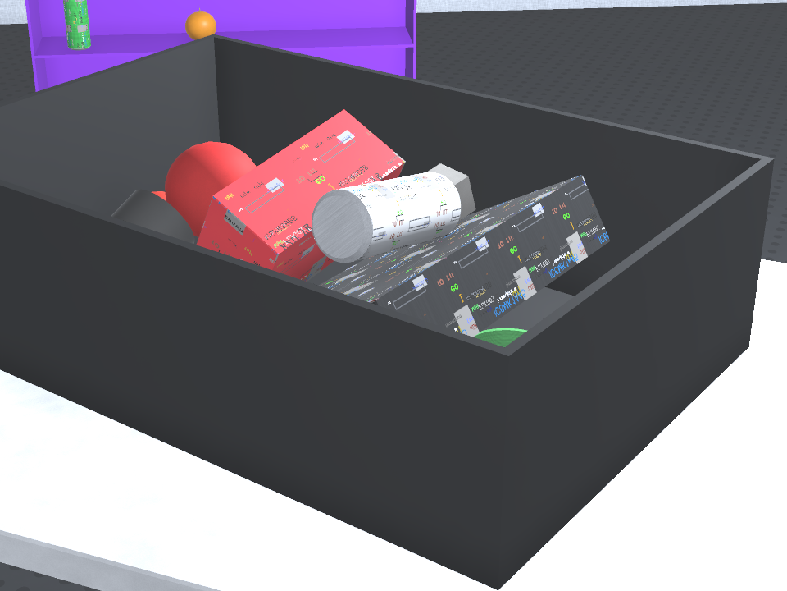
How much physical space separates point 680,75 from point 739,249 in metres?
3.002

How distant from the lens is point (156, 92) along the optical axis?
4.421 ft

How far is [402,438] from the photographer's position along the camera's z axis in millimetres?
875

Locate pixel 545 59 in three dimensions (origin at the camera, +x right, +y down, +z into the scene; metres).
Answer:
(0.455, -0.705, 4.106)

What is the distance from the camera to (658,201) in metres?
1.156

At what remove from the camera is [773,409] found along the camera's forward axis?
1077mm

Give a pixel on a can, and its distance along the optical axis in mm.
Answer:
(384, 216), 983 mm

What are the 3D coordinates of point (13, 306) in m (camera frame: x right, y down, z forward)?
(-0.299, 0.009, 1.081)

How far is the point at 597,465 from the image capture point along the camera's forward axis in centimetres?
95.5

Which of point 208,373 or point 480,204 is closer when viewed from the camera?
point 208,373

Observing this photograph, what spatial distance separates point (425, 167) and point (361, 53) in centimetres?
216.7

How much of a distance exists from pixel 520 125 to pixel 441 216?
199 millimetres

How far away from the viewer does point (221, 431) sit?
98.2cm

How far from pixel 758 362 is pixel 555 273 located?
224 mm

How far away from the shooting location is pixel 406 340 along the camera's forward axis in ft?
2.762

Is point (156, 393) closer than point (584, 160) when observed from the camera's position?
Yes

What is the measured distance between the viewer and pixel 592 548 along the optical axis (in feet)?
3.005

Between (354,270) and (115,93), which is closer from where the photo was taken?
(354,270)
